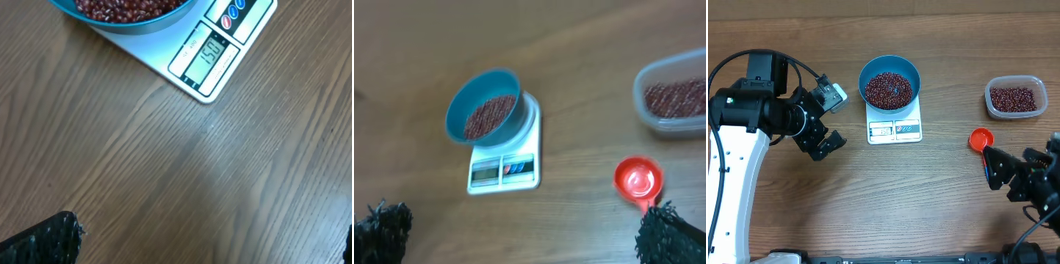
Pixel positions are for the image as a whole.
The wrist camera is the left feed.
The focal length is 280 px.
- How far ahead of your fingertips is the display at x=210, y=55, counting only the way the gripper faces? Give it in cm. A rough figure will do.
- Approximately 25 centimeters.
